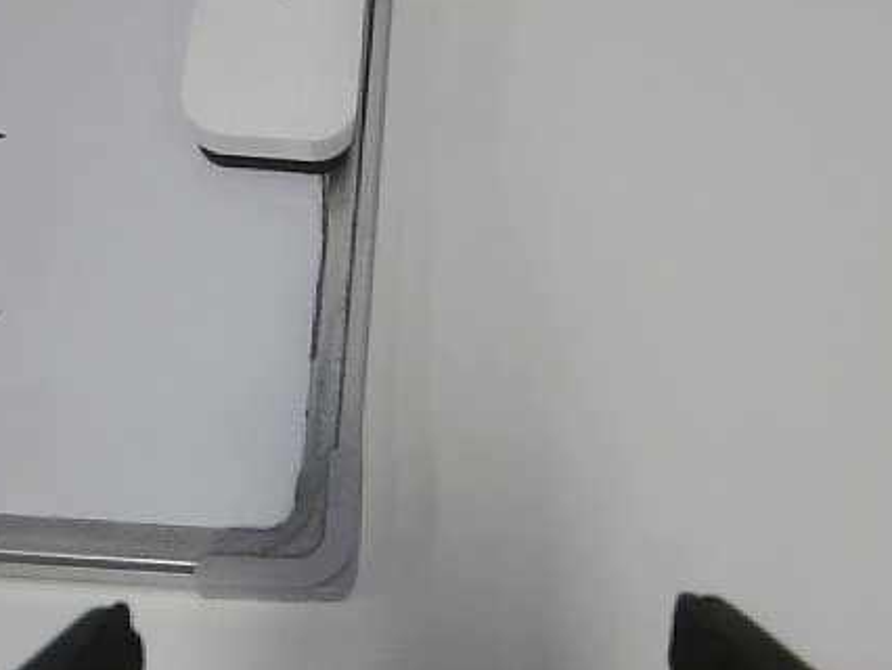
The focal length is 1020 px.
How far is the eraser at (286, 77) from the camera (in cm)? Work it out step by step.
Physical size ≈ 6.4 cm
Edges: (181, 77), (361, 77)
Apparent size = 361 - 181 = 180 px
Depth = focal length × physical size / apparent size = 1020 × 6.4 / 180 = 36.3 cm
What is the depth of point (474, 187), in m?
0.390
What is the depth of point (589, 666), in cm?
32.2
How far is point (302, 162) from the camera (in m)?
0.373
